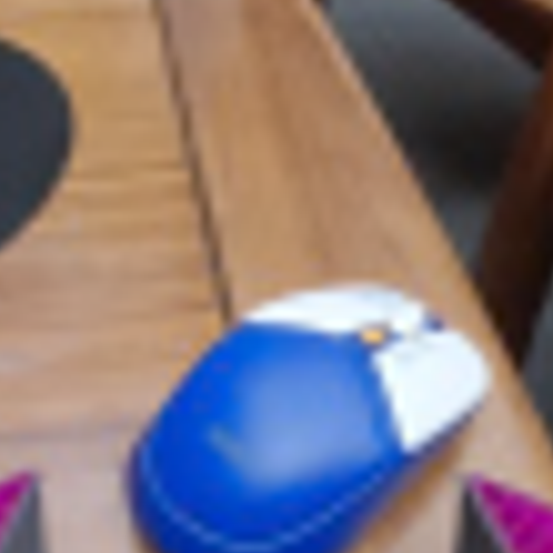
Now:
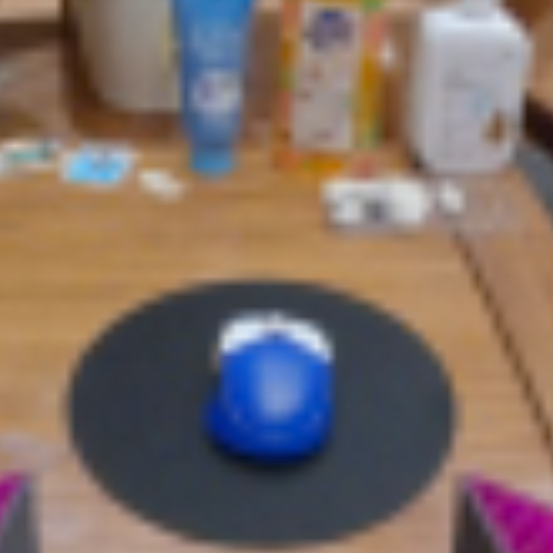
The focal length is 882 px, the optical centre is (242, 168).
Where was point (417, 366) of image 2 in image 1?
[37, 106]
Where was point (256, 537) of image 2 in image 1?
out of view
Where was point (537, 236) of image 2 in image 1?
out of view
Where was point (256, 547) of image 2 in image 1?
out of view
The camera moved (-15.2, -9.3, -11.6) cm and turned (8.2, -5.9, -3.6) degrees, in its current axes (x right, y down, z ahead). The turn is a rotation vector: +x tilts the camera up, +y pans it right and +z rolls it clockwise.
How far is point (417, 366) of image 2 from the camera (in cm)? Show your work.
In image 1: (37, 106)
Lens distortion: too large to triangulate
Depth ≈ 50.0 cm
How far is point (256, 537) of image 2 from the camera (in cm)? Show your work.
In image 1: out of view, so can't triangulate
Depth ≈ 39.1 cm
